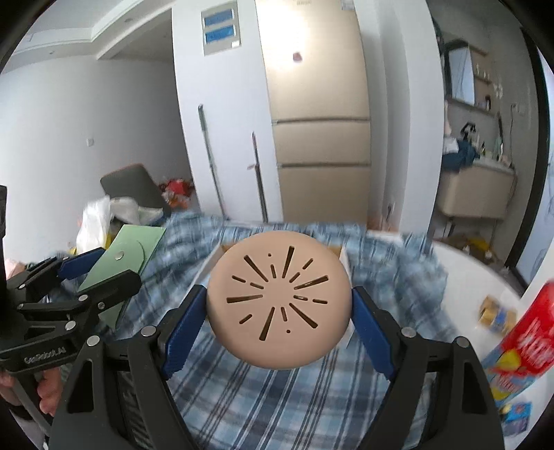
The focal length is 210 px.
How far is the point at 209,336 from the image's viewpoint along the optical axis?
0.907 feet

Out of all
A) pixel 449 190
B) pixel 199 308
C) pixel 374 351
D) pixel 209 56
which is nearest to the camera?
pixel 374 351

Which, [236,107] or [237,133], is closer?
[236,107]

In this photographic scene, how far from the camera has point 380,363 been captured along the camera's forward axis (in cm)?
6.6

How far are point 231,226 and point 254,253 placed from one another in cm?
43.8

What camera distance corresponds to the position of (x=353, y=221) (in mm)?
1231

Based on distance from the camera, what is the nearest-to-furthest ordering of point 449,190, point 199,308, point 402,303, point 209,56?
point 199,308 → point 402,303 → point 449,190 → point 209,56

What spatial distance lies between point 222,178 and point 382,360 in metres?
1.897

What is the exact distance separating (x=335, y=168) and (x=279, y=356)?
1.120 m

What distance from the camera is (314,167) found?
3.641 ft

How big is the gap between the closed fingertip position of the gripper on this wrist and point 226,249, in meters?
0.306

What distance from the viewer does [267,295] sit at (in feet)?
0.345

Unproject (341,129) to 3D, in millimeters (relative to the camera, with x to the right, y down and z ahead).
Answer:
(333, -521, 970)

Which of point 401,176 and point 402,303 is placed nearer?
point 402,303

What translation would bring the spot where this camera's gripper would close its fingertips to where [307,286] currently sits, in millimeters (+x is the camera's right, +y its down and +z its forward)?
(15, -8, -22)

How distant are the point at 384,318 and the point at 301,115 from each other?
1.101 m

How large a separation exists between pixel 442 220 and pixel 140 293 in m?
2.111

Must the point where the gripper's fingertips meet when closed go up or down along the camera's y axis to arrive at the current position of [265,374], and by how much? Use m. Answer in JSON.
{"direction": "down", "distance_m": 0.144}

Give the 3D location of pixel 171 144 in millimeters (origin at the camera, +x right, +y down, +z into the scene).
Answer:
(-1704, -1410, 2948)

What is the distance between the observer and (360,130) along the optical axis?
0.950 m

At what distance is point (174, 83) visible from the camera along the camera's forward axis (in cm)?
268.2

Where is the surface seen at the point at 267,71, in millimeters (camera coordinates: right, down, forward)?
(-46, -826, 875)

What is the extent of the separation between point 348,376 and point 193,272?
13.41 inches

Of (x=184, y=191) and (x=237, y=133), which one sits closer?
(x=237, y=133)

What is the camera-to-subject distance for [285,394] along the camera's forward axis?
7.79 inches

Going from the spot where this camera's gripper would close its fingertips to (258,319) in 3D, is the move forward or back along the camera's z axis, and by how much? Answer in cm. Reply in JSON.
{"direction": "back", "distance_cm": 3.2}

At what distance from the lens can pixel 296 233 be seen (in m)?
0.127
